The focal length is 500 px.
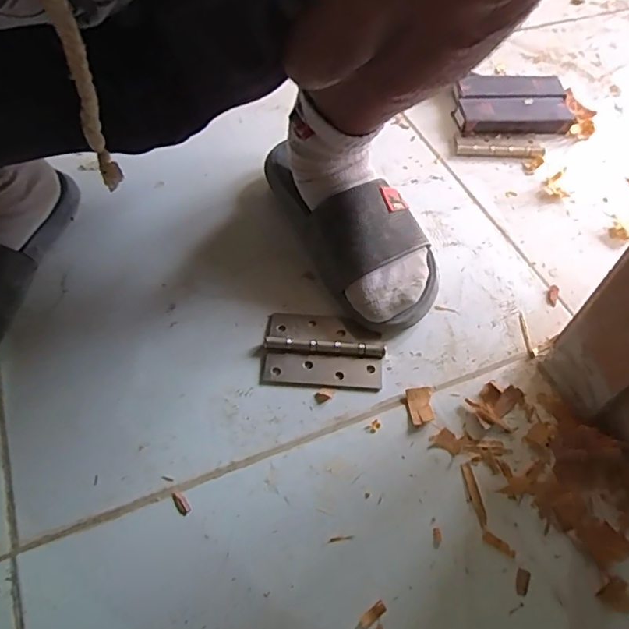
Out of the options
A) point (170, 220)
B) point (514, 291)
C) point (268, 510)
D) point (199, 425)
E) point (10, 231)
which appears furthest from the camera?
point (170, 220)

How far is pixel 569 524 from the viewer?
1.162 feet

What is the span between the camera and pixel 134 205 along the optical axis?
1.823 ft

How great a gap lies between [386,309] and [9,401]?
1.064 feet

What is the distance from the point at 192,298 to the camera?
0.480 meters

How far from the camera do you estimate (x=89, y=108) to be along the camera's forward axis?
0.187m

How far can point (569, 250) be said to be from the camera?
1.745 feet

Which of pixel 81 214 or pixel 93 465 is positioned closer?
pixel 93 465

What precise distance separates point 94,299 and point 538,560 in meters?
0.431

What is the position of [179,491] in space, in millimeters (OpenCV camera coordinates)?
(-100, 132, 366)

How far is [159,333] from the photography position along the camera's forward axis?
1.487ft

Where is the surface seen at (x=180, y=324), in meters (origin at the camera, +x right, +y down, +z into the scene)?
(-0.122, 0.010, 0.460)

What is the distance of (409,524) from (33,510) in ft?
0.897

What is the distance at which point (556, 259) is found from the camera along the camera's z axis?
0.521 meters

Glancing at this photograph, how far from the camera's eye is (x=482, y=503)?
0.363m

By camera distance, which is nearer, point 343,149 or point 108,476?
point 108,476

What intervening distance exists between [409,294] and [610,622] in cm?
27.9

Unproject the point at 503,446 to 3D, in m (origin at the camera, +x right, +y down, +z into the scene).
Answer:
(0.151, 0.105, 0.392)

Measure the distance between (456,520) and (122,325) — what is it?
32.9 centimetres

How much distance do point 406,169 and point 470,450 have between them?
1.159 ft

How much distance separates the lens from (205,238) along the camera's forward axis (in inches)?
21.06

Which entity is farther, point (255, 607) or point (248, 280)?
point (248, 280)

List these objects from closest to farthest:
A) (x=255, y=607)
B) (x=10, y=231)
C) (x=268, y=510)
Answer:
1. (x=255, y=607)
2. (x=268, y=510)
3. (x=10, y=231)
